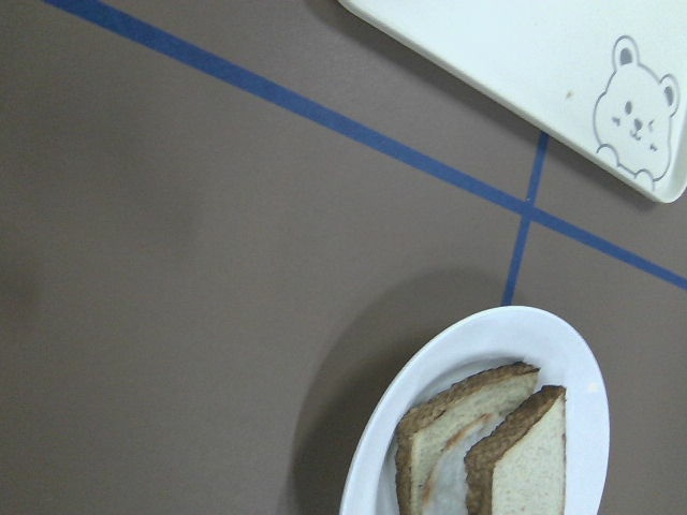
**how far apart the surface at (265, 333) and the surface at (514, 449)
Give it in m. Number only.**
0.151

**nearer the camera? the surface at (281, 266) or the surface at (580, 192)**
surface at (281, 266)

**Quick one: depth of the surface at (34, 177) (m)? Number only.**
0.197

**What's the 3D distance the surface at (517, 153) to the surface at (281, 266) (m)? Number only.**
0.187

